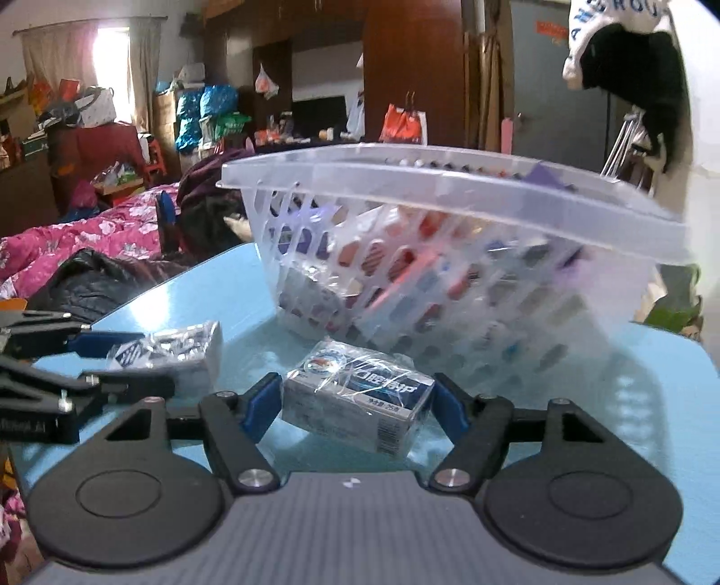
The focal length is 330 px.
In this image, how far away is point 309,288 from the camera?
21.8cm

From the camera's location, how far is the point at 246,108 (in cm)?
272.9

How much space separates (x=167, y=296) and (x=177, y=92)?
344.9cm

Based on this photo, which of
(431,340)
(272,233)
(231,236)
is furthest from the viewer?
(231,236)

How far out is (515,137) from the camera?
2.084 m

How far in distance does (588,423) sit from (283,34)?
3.227 m

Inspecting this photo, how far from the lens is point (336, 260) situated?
0.192 metres

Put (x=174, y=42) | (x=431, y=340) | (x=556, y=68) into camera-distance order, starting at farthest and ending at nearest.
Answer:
(x=174, y=42), (x=556, y=68), (x=431, y=340)

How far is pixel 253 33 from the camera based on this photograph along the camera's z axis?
7.499ft

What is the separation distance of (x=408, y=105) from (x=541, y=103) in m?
0.999

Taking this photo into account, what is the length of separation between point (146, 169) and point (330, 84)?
1.880 metres

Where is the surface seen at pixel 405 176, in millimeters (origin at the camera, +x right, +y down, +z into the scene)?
(20, -51, 131)

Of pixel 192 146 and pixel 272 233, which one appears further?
pixel 192 146

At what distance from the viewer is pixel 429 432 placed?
0.147 meters

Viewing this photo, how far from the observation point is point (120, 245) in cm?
105.7

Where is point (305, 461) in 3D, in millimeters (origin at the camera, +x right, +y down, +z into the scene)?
(-26, 81, 153)

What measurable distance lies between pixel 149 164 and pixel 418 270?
3508 mm

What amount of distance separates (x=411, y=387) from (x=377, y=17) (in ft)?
8.863

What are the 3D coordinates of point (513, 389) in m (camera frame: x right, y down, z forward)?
(0.086, 0.049, 0.166)

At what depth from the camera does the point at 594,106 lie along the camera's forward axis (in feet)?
5.478

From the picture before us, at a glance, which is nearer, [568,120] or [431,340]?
[431,340]

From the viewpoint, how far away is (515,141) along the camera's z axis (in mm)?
2099
